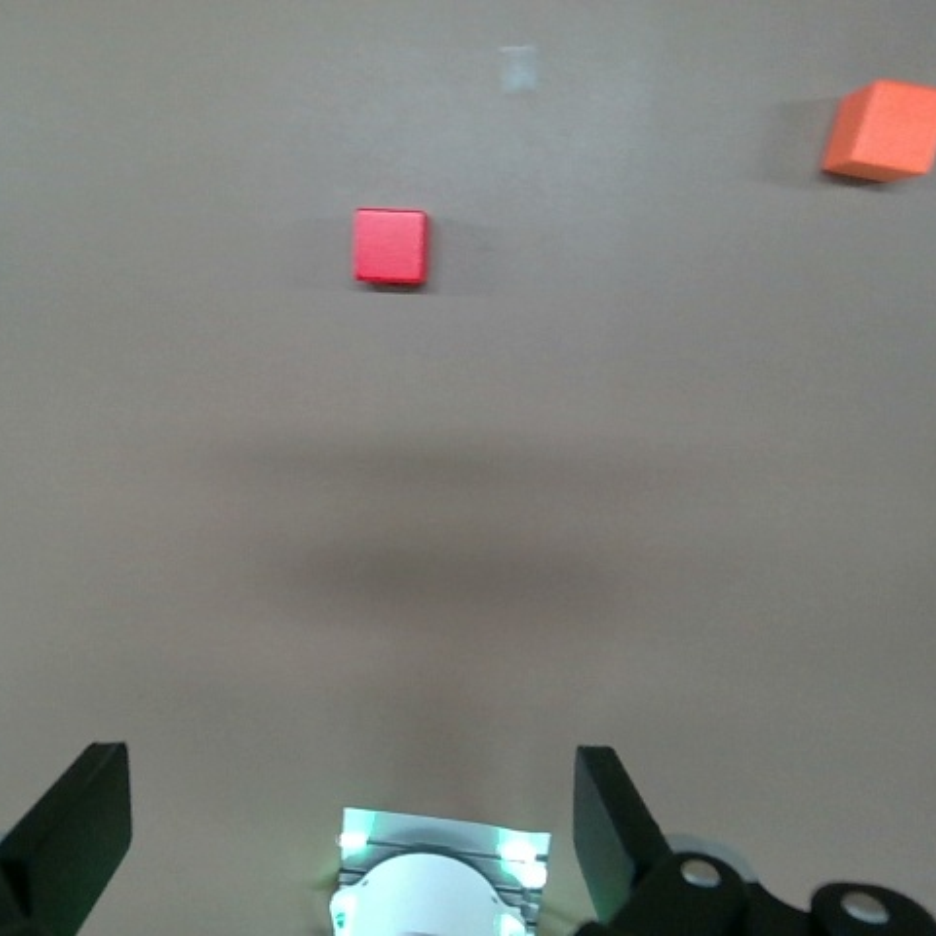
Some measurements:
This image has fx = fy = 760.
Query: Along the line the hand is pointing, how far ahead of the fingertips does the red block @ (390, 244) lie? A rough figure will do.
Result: ~15 in
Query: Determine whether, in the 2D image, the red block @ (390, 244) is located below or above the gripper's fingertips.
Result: above
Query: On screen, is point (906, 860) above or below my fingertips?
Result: below
